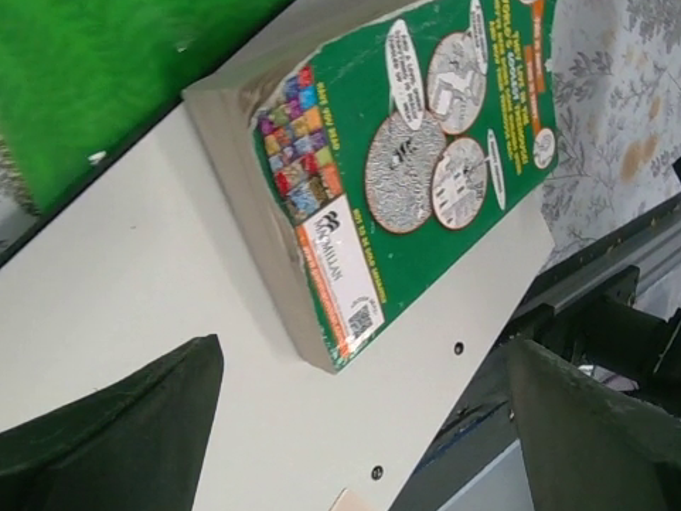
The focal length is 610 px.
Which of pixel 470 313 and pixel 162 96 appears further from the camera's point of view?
pixel 470 313

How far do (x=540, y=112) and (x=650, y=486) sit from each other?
29.2cm

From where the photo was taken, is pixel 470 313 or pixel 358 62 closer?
pixel 358 62

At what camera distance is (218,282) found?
243 millimetres

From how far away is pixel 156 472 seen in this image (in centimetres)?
10.6

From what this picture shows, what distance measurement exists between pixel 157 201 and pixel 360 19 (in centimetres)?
10.5

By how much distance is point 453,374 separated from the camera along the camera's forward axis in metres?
0.356

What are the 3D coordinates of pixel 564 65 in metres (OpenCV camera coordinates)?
(0.154, -0.130, 0.413)

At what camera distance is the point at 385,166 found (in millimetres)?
257

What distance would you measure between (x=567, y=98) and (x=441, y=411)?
240 mm

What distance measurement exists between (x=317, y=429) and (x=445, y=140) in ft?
0.489

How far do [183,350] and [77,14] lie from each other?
126mm

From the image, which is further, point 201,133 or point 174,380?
point 201,133

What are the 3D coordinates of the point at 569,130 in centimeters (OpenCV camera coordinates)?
(17.1, -9.2, 44.5)

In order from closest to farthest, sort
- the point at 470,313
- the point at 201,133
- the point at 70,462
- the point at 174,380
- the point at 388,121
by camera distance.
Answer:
1. the point at 70,462
2. the point at 174,380
3. the point at 201,133
4. the point at 388,121
5. the point at 470,313

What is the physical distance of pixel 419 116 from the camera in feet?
0.870

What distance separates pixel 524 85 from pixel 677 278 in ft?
1.857

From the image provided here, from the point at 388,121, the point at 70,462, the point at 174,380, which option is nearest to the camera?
the point at 70,462

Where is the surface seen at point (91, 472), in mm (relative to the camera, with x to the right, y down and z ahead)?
(-34, 29, 83)

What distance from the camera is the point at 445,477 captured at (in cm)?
46.1

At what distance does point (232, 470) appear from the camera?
26.1cm

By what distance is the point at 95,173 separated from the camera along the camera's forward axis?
20.9 cm

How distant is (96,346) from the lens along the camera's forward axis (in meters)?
0.215
